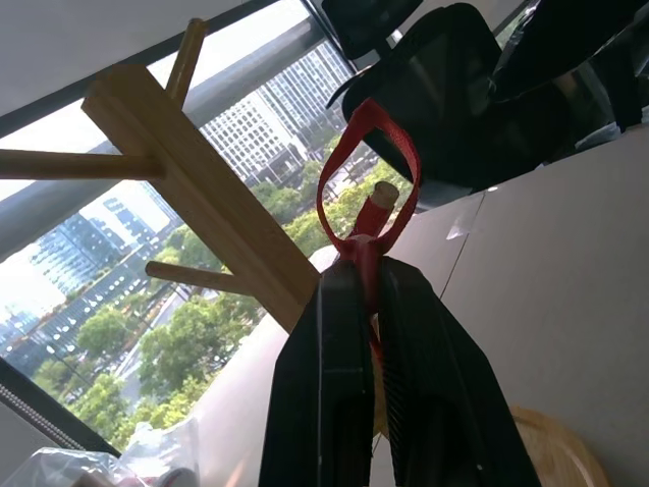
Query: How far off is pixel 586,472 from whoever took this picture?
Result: Roughly 21.9 centimeters.
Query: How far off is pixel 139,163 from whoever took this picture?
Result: Roughly 14.2 centimeters.
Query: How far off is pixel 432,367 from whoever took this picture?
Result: Roughly 6.4 centimeters.
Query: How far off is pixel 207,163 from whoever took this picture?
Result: Roughly 14.7 centimeters.
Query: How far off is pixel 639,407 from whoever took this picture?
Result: Roughly 24.0 centimeters.
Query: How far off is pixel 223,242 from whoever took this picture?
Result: Roughly 15.3 centimeters.
